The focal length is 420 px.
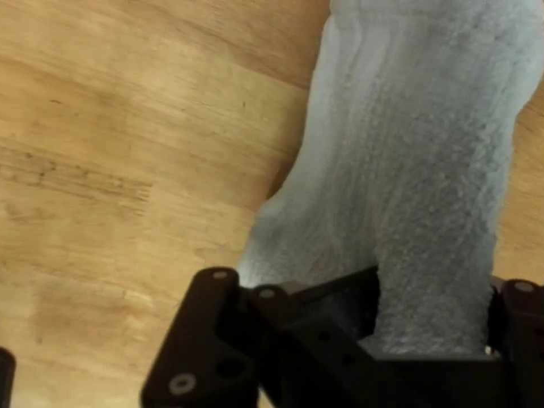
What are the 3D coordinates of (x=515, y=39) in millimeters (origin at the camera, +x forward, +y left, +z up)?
(127, -78, 53)

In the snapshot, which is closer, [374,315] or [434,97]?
[374,315]

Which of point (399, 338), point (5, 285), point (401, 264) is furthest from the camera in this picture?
point (5, 285)

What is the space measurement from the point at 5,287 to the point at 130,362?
0.299 feet

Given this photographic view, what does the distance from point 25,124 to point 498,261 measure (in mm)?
292

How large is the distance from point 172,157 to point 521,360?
0.656 feet

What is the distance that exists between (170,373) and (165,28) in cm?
17.9

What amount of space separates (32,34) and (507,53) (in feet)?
0.710

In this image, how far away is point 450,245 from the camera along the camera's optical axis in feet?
0.385

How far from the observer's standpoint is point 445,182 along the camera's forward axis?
122 millimetres

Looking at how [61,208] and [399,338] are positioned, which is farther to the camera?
[61,208]

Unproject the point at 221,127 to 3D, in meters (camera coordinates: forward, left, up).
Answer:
(0.232, 0.028, 0.042)

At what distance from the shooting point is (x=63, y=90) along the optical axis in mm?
227

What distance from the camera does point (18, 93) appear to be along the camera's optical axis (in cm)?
22.9

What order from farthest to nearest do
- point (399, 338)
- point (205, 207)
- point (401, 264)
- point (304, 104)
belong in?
point (205, 207)
point (304, 104)
point (401, 264)
point (399, 338)

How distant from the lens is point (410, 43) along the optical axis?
13.8cm

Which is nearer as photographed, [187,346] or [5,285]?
[187,346]

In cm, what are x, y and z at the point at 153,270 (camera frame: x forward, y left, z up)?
(26.7, 7.4, -4.2)

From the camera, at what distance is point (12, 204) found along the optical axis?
0.252 metres

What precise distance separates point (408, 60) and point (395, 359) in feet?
0.326

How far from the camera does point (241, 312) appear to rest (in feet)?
0.379

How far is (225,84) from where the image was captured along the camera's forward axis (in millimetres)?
223

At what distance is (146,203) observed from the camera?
25.0 centimetres
